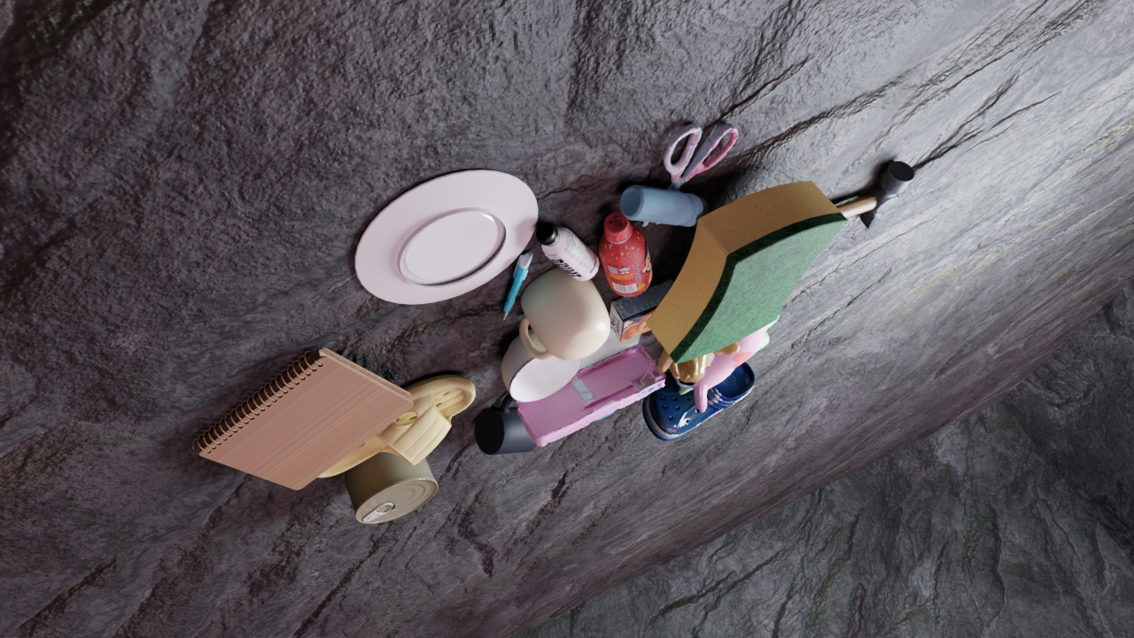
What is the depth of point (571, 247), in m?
0.938
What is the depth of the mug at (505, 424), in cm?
126.6
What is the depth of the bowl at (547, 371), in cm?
112.2
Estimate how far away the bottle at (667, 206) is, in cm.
96.2
